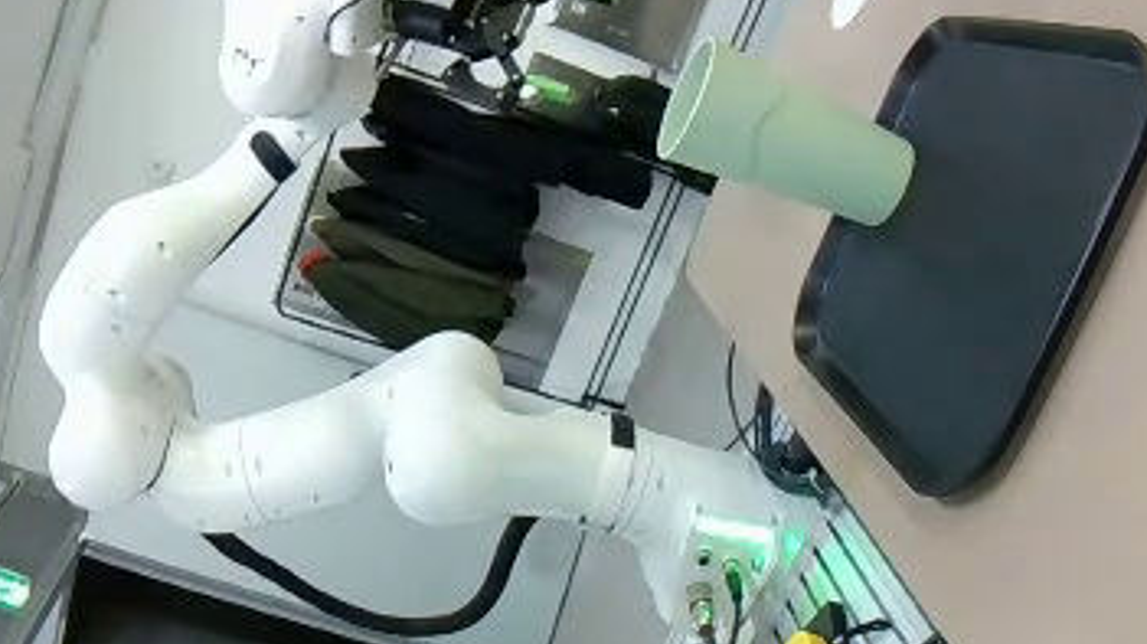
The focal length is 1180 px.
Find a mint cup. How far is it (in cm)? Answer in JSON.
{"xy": [749, 125], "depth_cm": 72.7}
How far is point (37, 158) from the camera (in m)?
3.95
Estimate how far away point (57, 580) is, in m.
4.49
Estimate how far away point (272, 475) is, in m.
1.09
